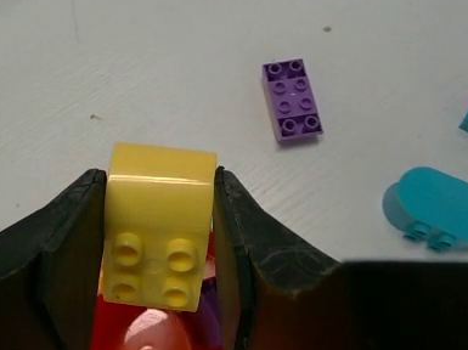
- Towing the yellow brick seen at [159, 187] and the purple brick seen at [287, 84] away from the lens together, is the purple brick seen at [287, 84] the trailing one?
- No.
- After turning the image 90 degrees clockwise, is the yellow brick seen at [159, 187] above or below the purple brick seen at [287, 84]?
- Above.
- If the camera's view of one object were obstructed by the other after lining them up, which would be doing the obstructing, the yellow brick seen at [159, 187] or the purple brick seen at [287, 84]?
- The yellow brick.
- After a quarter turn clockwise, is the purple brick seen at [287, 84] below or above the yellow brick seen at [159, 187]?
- Below.
